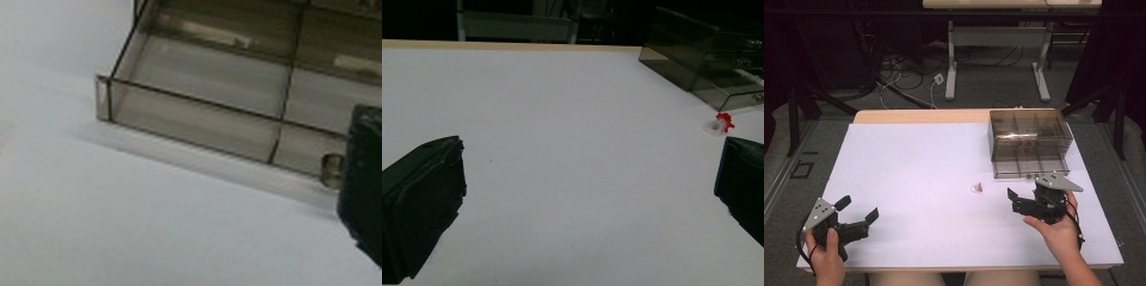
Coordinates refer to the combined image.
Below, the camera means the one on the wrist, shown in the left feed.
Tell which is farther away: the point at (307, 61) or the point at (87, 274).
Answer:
point at (307, 61)
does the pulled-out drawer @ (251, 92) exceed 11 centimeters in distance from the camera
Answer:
Yes.
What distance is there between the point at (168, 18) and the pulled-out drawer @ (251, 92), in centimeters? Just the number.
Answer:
6.3
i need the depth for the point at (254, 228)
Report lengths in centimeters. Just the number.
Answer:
22.8
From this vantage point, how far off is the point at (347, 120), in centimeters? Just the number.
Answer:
27.0
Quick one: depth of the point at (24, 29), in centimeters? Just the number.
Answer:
28.8
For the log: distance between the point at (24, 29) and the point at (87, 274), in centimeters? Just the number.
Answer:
14.8
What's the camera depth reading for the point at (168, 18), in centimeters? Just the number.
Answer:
29.7
